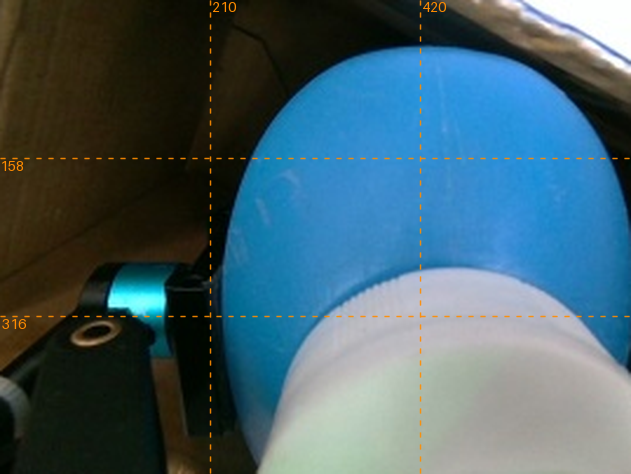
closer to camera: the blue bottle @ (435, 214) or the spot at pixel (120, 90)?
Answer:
the blue bottle @ (435, 214)
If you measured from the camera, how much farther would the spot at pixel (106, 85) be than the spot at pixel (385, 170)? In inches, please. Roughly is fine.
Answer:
roughly 2 inches
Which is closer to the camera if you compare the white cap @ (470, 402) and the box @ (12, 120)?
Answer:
the white cap
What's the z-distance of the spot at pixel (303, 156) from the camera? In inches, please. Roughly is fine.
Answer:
roughly 4 inches
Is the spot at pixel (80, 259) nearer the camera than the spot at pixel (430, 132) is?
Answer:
nope
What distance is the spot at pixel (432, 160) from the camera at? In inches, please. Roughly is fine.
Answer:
roughly 3 inches
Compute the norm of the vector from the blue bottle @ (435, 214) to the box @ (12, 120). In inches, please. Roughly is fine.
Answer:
roughly 3 inches
